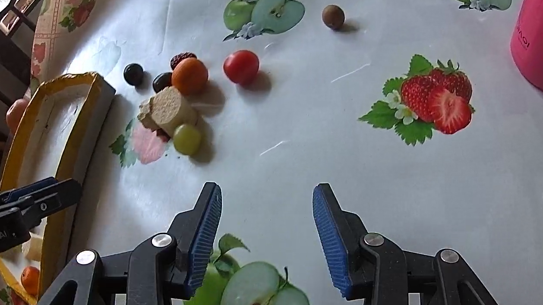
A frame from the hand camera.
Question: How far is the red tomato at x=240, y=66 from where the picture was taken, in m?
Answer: 0.224m from the camera.

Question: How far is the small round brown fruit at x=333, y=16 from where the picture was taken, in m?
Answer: 0.223m from the camera.

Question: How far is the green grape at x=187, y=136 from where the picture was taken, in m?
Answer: 0.207m from the camera.

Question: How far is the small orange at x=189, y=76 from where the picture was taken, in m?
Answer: 0.233m from the camera.

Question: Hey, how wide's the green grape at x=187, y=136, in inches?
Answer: Maybe 0.9in.

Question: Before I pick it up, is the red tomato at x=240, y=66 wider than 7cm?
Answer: No

